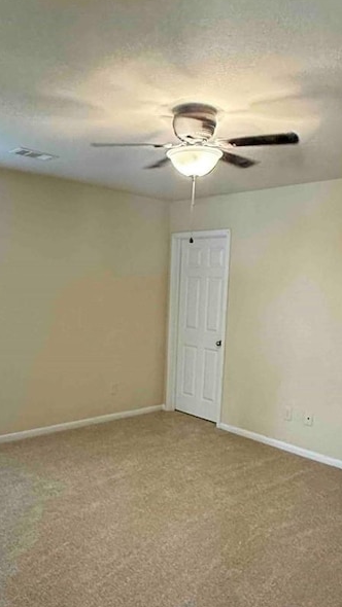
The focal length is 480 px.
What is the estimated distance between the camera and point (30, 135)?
11.0 ft

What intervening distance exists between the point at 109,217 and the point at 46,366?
169 cm

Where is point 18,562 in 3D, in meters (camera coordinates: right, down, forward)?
(-0.86, 1.47, 2.50)

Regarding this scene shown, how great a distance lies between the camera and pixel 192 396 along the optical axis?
557cm

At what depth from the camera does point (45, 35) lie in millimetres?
2042

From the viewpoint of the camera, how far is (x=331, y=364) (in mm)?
4223

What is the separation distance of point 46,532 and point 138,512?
0.64 m

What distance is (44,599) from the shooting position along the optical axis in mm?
2198

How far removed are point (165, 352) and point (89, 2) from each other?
4.29 meters

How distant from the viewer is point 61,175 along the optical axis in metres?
4.62

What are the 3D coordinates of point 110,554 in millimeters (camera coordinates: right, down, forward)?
(-354, 1480, 2610)

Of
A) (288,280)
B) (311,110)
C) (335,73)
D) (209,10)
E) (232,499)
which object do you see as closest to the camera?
(209,10)

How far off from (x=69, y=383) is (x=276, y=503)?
252 cm

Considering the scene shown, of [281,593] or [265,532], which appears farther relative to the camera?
[265,532]

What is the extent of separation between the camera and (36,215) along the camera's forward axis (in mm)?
4635

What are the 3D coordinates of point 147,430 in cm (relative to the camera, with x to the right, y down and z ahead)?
(-25, 139, 497)

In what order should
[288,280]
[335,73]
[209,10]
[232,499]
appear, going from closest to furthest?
1. [209,10]
2. [335,73]
3. [232,499]
4. [288,280]

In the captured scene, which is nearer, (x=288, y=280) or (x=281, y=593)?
(x=281, y=593)

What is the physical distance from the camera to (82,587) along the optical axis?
2.30 m

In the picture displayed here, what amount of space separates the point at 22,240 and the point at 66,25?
2.81 meters

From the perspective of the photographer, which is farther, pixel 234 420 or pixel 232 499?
pixel 234 420

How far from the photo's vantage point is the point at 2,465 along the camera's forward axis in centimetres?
388

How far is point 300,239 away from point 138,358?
223 cm
